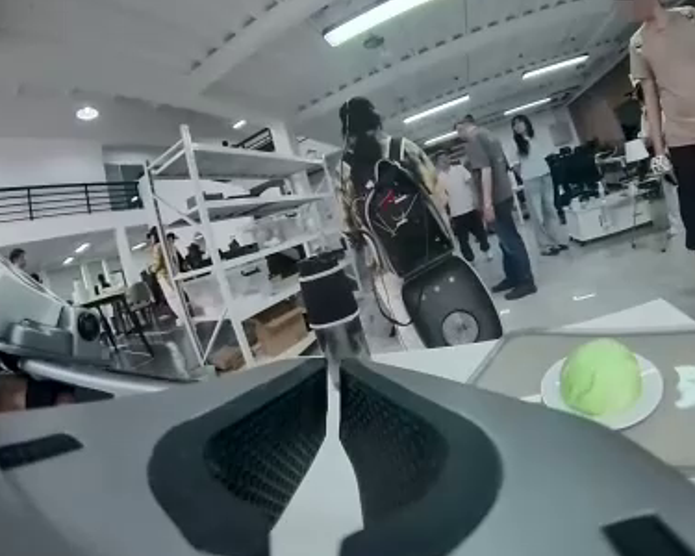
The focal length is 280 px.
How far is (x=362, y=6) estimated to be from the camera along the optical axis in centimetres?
181.9

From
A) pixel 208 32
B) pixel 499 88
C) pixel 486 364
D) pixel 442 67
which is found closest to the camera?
pixel 486 364

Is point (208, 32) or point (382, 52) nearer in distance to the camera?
point (208, 32)

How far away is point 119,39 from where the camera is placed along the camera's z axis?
130.2 cm

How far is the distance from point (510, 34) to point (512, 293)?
3.273 meters

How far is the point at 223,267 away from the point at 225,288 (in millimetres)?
137

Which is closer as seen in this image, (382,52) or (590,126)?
(382,52)

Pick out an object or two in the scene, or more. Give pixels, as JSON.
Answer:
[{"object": "vegetable", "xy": [601, 377]}]

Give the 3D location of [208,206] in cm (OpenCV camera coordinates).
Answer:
(-95.2, -46.1, 173.7)

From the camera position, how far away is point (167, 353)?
2.724m

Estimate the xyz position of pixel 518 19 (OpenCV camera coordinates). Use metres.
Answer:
(2.245, -3.111, 2.266)

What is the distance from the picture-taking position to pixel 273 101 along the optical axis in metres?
3.258

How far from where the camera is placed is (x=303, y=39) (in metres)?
2.135

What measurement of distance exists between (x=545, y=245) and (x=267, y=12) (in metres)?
3.878

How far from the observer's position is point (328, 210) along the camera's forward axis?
3.547 metres

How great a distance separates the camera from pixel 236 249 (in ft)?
6.428

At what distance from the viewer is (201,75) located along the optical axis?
81.09 inches

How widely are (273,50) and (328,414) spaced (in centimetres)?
312.3
